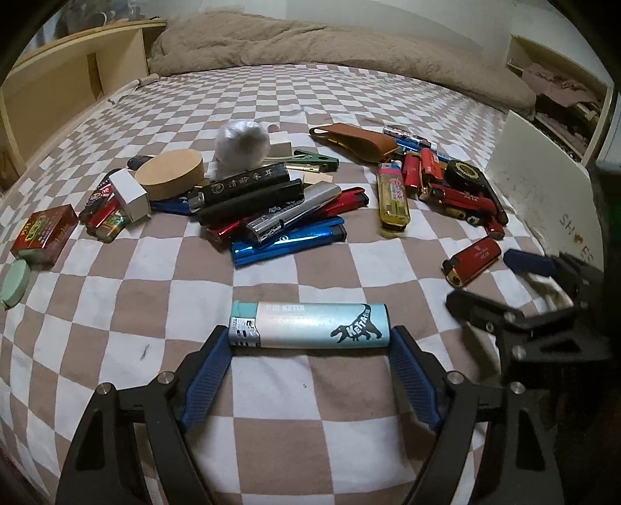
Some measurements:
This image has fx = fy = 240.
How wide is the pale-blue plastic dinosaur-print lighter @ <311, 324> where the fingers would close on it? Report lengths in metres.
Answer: Looks like 0.023 metres.
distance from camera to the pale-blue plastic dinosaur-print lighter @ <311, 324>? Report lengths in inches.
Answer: About 4.3 inches from the camera.
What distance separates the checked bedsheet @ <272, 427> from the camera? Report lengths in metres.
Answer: That's 0.087 metres.
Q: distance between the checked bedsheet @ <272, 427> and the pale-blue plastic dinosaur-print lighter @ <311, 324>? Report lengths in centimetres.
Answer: Roughly 5.2 centimetres in a straight line.
